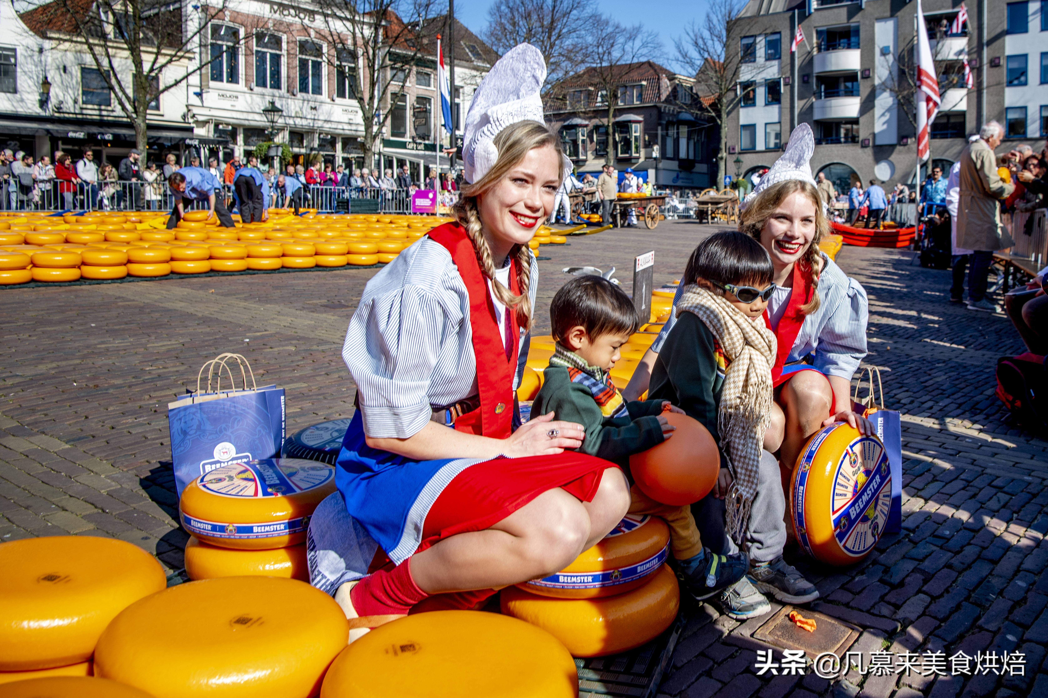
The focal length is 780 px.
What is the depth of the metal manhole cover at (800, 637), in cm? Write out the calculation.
Endpoints: (752, 636), (858, 630)
Physical size ≈ 35.3 cm
Apparent size = √((858 - 752)² + (636 - 630)²) = 106 px
Depth = focal length · physical size / apparent size = 780 · 35.3 / 106 = 259.8 cm
